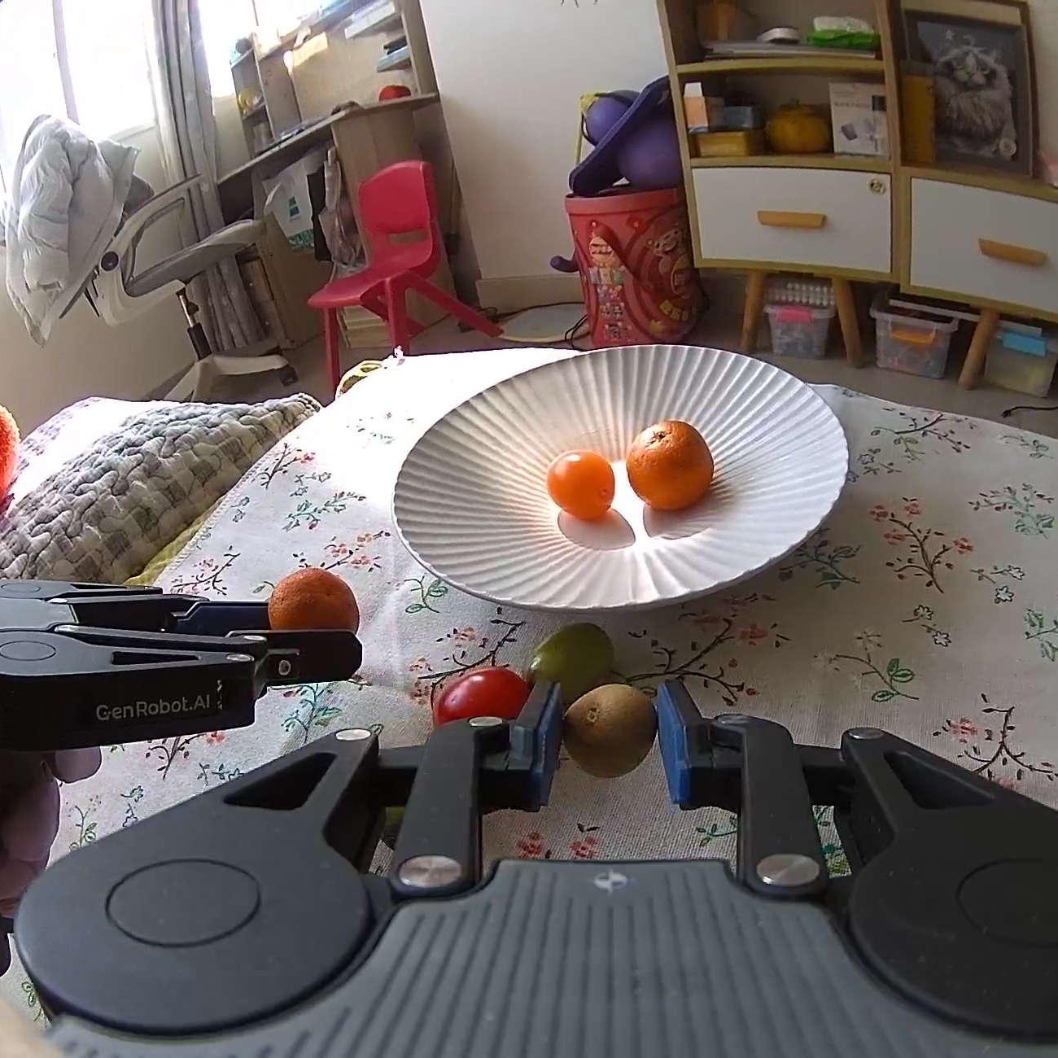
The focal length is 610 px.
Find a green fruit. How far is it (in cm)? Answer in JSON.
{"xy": [573, 653], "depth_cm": 20.9}
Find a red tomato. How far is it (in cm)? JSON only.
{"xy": [480, 695], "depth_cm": 19.1}
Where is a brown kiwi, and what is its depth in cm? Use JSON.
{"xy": [610, 730], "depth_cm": 12.8}
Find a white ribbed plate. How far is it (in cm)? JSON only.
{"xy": [467, 481], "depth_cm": 29.4}
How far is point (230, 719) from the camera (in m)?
0.132
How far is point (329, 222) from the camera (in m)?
1.295
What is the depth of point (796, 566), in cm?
25.5
